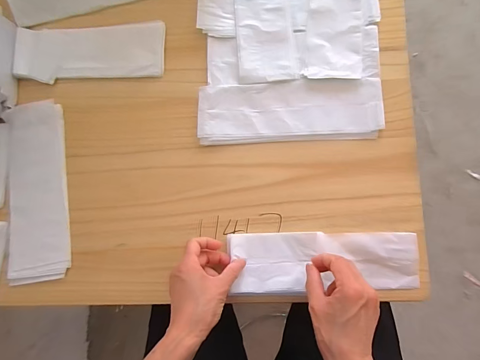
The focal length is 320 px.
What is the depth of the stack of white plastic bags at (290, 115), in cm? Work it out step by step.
Endpoints: (197, 115), (383, 106)
Physical size ≈ 26.8 cm
Size in the image = sqrt((383 - 197)^2 + (115 - 106)^2) = 186 px
Depth = focal length * physical size / size in the image = 320 * 26.8 / 186 = 46.1 cm
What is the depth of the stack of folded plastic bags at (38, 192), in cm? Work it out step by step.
Endpoints: (36, 102), (38, 282)
Physical size ≈ 26.9 cm
Size in the image = sqrt((38 - 36)^2 + (282 - 102)^2) = 180 px
Depth = focal length * physical size / size in the image = 320 * 26.9 / 180 = 47.8 cm
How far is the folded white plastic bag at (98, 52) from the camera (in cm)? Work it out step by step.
Endpoints: (14, 57), (164, 49)
Physical size ≈ 23.0 cm
Size in the image = sqrt((164 - 14)^2 + (57 - 49)^2) = 150 px
Depth = focal length * physical size / size in the image = 320 * 23.0 / 150 = 49.1 cm
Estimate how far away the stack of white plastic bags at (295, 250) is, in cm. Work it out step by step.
Endpoints: (231, 257), (419, 253)
Physical size ≈ 25.2 cm
Size in the image = sqrt((419 - 231)^2 + (257 - 253)^2) = 188 px
Depth = focal length * physical size / size in the image = 320 * 25.2 / 188 = 42.9 cm
